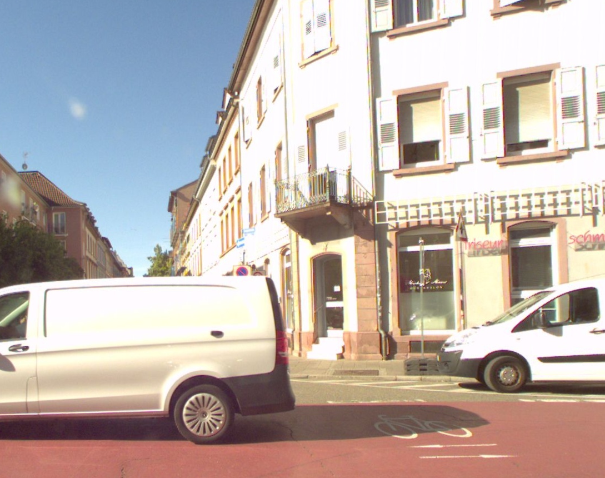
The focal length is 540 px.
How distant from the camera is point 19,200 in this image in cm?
3928

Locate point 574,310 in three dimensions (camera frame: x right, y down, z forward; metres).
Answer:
(4.81, 1.41, 11.70)

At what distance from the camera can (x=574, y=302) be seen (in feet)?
38.2

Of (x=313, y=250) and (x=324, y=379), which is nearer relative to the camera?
(x=324, y=379)

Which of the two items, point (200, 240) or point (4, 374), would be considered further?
point (200, 240)

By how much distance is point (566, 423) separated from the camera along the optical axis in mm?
7225

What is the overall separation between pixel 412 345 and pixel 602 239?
4861 millimetres

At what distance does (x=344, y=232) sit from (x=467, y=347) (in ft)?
20.9

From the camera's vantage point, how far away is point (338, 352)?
51.7ft

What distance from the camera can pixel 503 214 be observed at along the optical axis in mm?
15589

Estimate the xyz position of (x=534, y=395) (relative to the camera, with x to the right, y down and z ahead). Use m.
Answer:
(3.55, 2.54, 9.76)

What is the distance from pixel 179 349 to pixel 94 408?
47.4 inches

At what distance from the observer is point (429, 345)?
50.8 feet

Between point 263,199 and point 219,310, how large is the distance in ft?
54.3

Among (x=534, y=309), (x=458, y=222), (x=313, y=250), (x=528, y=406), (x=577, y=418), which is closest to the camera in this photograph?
(x=577, y=418)

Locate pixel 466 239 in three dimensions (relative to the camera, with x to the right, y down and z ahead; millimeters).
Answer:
(3915, 109, 15530)

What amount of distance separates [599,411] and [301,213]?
923 centimetres

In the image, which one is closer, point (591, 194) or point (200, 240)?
point (591, 194)

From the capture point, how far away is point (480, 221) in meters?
15.6

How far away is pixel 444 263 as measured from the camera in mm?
21230

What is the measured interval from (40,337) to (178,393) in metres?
1.75

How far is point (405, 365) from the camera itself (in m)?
12.8

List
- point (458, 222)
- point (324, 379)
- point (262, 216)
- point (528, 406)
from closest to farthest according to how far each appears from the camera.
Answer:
point (528, 406) < point (324, 379) < point (458, 222) < point (262, 216)
